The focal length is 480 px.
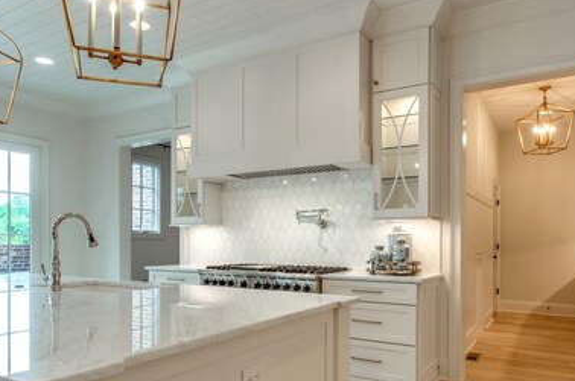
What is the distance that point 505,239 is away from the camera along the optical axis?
7.33m

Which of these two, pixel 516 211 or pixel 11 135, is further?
pixel 516 211

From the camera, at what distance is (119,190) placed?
235 inches

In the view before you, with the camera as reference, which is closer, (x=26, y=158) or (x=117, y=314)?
(x=117, y=314)

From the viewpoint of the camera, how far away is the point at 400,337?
3.35m

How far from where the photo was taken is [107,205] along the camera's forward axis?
602cm

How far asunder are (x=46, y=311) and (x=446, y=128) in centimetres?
312

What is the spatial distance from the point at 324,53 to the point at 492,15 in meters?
1.26

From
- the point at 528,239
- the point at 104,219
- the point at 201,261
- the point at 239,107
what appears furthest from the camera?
the point at 528,239

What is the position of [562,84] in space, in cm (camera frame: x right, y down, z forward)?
(290, -112, 519)

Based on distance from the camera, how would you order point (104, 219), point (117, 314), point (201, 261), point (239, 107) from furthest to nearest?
point (104, 219), point (201, 261), point (239, 107), point (117, 314)

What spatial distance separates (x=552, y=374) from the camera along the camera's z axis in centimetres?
394

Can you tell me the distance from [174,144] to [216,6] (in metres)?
1.81

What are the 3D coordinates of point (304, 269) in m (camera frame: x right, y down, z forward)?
(0.14, 0.64, 3.91)

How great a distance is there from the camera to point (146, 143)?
5.92 meters

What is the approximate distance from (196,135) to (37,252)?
265 centimetres

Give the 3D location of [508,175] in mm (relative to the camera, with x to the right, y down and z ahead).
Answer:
(3366, -224, 7432)

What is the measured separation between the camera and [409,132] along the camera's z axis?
145 inches

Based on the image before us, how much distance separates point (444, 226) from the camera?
3756 mm

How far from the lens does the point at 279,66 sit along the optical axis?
4090mm

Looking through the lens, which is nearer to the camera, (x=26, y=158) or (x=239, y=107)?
(x=239, y=107)

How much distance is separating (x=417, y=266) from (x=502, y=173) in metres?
4.49

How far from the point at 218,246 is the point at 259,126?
1.44m
